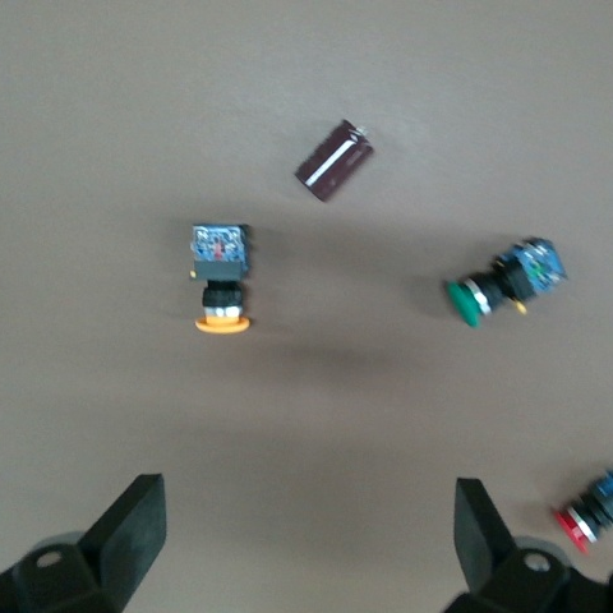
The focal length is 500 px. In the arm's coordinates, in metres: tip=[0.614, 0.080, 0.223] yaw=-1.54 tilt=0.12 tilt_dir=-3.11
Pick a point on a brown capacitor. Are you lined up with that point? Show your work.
Brown capacitor: at (345, 150)
Spot straight below the gripper: (329, 315)
Offset right in the image ≈ 0.014 m
Offset up in the image ≈ 0.122 m
Image right, in the arm's axes = (cos(yaw), sin(yaw)) = (cos(-1.54), sin(-1.54)) = (0.031, -1.000)
Image up, in the arm's axes = (-sin(yaw), cos(yaw)) = (1.000, 0.031)
Move = offset right × image right + offset up × image up = 0.014 × (0.031, -1.000) + 0.122 × (1.000, 0.031) = (0.122, -0.010) m
New position = tip + move = (0.614, 0.080) + (0.122, -0.010) = (0.736, 0.070) m
Length of the move = √(0.122² + (-0.010)²) = 0.122 m
Lined up (within 0.02 m)? 0.122 ≥ 0.02, so no
